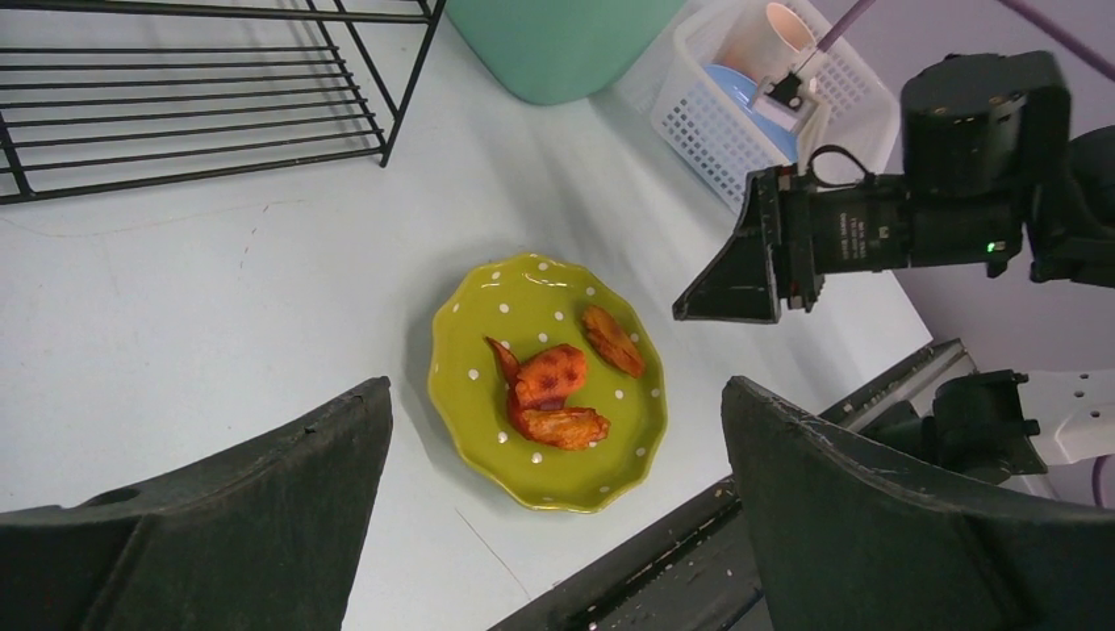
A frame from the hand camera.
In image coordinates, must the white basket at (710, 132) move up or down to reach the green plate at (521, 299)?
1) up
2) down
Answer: 2
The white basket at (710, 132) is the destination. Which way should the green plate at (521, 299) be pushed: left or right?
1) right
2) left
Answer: 1
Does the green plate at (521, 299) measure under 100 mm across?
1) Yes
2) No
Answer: 2
